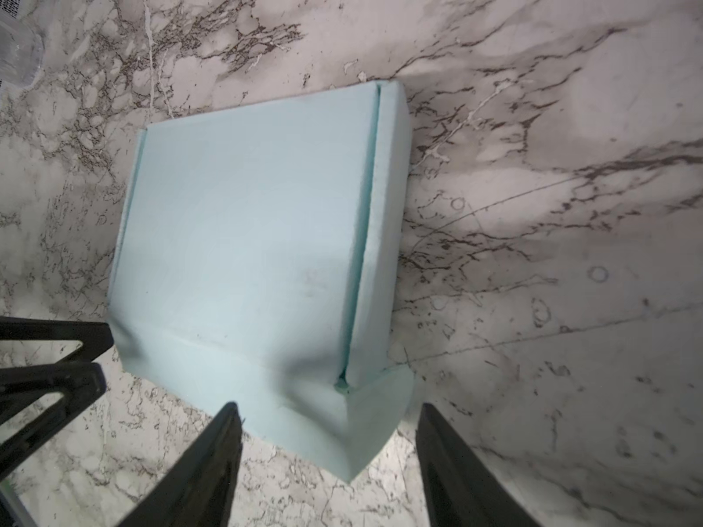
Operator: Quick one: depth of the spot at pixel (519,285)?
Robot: 0.121 m
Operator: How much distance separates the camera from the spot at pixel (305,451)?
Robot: 0.111 m
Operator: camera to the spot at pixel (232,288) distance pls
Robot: 0.118 m
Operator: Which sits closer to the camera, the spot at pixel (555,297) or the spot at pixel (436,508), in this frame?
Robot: the spot at pixel (436,508)
